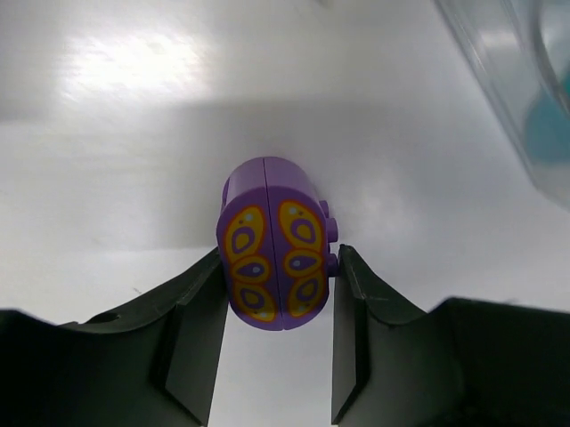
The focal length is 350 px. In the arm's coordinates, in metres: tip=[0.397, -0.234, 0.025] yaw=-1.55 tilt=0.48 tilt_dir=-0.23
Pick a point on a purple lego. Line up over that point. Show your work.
Purple lego: at (276, 233)
Where the gripper would land: (270, 255)
Error right in the picture ≈ 0.000 m
Error up in the picture ≈ 0.024 m
Picture right, in the arm's axes = (cos(yaw), sin(yaw)) = (cos(-1.55), sin(-1.55)) = (0.021, -1.000)
Picture up, in the arm's axes = (-sin(yaw), cos(yaw)) = (1.000, 0.021)
Move = error right × picture right + error up × picture up = 0.000 × (0.021, -1.000) + 0.024 × (1.000, 0.021) = (0.024, 0.001) m
Goal = tip + move = (0.397, -0.234) + (0.024, 0.001) = (0.421, -0.233) m
Length of the move = √(0.024² + 0.001²) = 0.024 m
Lined up already (within 0.02 m)? 0.024 ≥ 0.02, so no
